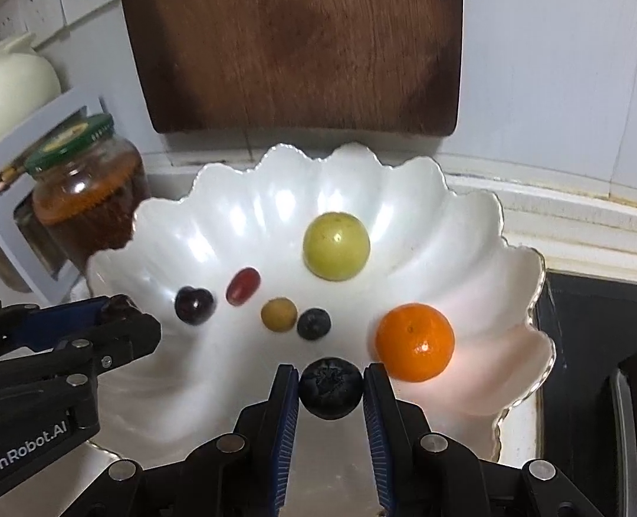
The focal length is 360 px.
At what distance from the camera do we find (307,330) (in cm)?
22.6

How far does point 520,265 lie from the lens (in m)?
0.185

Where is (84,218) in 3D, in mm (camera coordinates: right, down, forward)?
(-174, -32, 228)

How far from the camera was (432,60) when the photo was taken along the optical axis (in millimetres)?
203

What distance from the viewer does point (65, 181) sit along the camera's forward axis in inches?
8.51

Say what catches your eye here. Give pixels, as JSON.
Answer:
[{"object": "white tiled wall", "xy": [620, 48]}]

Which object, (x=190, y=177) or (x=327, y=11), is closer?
(x=327, y=11)

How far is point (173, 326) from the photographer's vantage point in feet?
0.803

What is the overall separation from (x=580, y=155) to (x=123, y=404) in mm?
374

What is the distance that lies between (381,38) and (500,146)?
0.433ft

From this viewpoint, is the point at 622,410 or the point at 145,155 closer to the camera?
the point at 622,410

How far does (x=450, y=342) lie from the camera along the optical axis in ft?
0.597

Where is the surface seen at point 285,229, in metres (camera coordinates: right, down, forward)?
(-0.027, -0.024, 0.298)

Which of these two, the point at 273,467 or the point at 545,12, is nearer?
the point at 273,467

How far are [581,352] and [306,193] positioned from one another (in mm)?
247

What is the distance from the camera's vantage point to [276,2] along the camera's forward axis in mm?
204

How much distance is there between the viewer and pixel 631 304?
21.1 centimetres

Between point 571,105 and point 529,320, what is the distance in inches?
7.20
